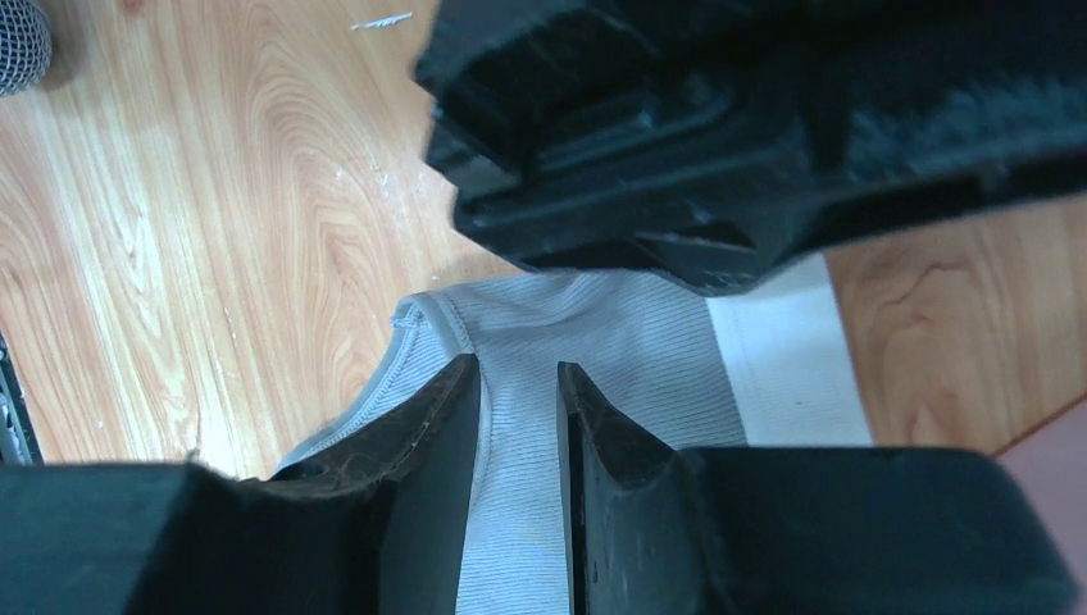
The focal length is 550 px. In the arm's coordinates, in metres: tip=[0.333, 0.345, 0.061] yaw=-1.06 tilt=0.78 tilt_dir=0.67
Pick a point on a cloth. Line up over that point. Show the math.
Cloth: pixel (613, 320)
Going straight down, the gripper lands at: (535, 349)
Offset right in the picture ≈ 0.025 m
Offset up in the picture ≈ 0.009 m
Picture right, in the arm's axes = (cos(yaw), sin(yaw)) = (cos(-1.06), sin(-1.06)) = (0.489, -0.872)
Picture up, in the arm's axes = (-sin(yaw), cos(yaw)) = (0.872, 0.489)
Move = offset right · picture right + offset up · picture up = 0.025 · (0.489, -0.872) + 0.009 · (0.872, 0.489) = (0.020, -0.017) m
Target = tip + move = (0.333, 0.345) + (0.020, -0.017) = (0.353, 0.328) m
Distance to move = √(0.020² + (-0.017)²) = 0.026 m
Lined up already (within 0.02 m)? 0.026 ≥ 0.02, so no
